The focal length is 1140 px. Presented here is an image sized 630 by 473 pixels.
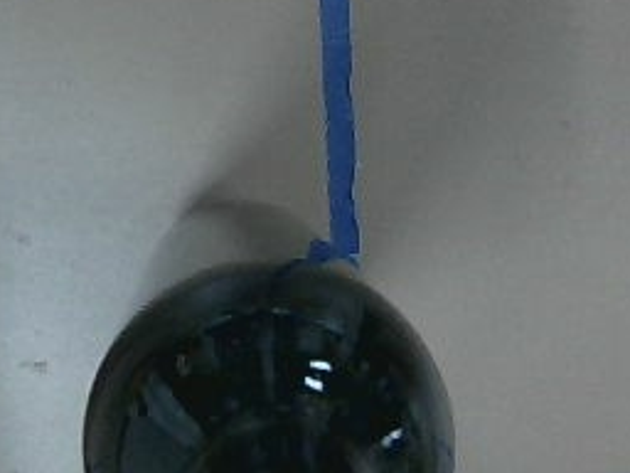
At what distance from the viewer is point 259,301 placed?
0.213 m

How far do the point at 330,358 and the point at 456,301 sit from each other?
0.643 ft

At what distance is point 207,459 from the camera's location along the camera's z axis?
0.195m

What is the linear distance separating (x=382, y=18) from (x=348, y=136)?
41 mm

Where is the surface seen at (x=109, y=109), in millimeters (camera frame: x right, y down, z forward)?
(-69, -42, 377)

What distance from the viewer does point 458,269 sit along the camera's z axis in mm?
396

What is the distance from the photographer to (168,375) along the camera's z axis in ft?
0.685

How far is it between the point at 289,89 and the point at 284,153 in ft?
0.071

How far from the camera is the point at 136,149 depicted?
14.97 inches

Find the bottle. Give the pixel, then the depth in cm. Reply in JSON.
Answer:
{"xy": [274, 420], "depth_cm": 19.8}

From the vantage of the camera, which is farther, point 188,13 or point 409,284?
point 409,284

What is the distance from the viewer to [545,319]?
402 millimetres

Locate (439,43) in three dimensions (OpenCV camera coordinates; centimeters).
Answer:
(4.1, -6.4, 37.9)

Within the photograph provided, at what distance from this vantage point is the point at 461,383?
405 mm

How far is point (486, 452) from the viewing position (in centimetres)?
41.1

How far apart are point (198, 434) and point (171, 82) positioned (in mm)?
198
